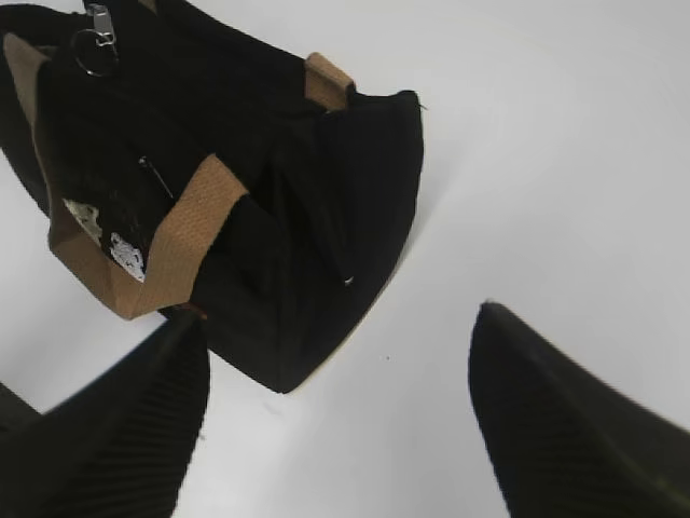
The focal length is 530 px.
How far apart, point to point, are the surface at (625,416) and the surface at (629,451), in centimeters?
Roughly 1.1 centimeters.
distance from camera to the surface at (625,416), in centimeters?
7.7 centimeters, roughly.
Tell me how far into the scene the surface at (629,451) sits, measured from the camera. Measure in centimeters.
6.7 centimeters from the camera.
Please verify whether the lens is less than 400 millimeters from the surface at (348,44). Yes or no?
no
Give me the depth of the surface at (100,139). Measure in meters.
About 0.283 meters.
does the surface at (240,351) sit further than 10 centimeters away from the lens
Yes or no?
yes
